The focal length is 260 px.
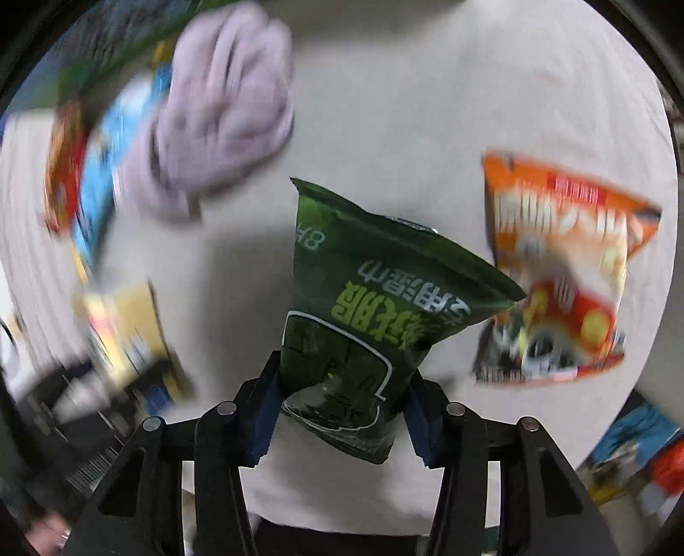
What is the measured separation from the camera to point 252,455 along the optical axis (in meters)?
0.061

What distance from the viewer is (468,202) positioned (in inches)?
3.49

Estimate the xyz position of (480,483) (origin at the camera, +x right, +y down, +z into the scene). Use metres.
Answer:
(0.032, 0.045, 0.042)

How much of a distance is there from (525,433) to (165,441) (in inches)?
4.25

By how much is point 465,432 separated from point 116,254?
20.3 cm

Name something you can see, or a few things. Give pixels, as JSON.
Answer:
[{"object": "dark green wet-wipe pack", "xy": [364, 308]}, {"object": "orange snack bag", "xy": [564, 265]}]

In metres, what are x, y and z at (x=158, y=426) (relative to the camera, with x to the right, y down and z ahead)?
(-0.058, 0.043, 0.060)

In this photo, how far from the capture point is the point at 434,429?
0.210ft

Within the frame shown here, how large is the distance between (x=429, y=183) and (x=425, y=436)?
8.7 cm

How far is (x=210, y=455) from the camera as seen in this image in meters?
0.051

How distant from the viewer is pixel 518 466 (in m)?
0.047

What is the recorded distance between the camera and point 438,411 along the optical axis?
7.0cm

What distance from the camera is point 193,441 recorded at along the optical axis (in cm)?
6.1

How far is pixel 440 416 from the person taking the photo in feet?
0.221
